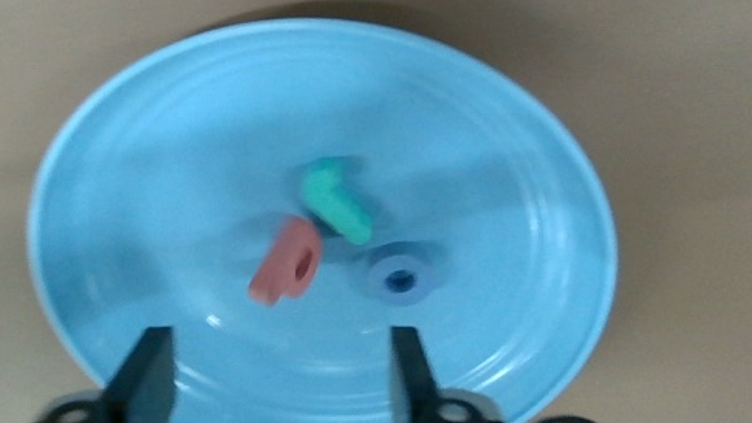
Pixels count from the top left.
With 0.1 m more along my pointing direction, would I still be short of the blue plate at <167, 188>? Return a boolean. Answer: False
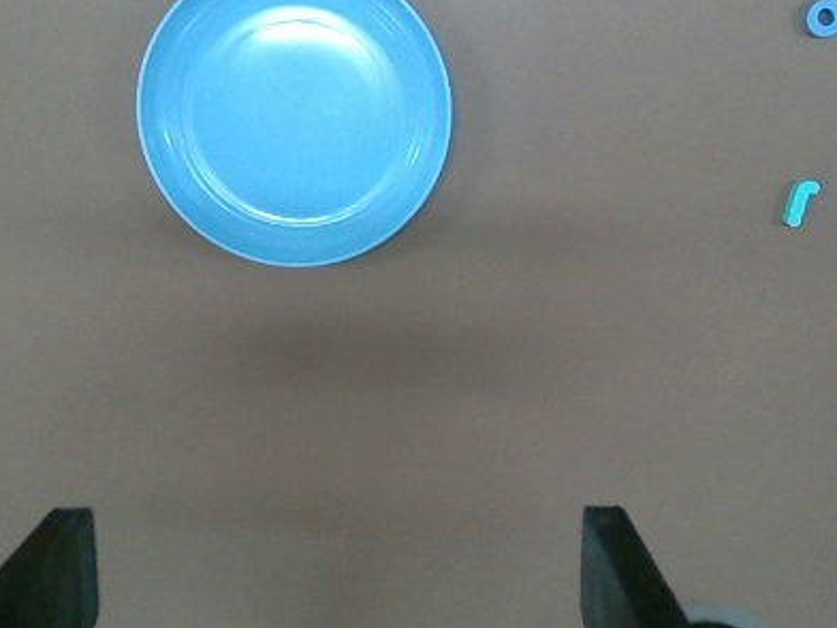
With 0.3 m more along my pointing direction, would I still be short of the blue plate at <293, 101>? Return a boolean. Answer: True
